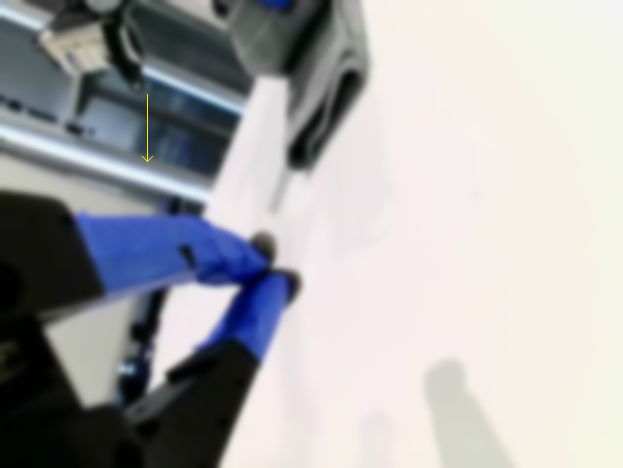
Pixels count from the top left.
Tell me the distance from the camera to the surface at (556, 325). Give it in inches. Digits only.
5.5
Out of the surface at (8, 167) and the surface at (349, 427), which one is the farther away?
surface at (8, 167)
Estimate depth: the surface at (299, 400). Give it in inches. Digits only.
10.7
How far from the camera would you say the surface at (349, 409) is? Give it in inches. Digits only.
8.8
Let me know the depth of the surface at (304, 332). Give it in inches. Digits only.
11.5
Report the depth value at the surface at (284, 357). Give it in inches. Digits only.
12.1
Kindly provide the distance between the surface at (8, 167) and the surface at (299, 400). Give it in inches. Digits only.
39.6
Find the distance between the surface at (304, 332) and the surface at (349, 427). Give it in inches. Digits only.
3.2
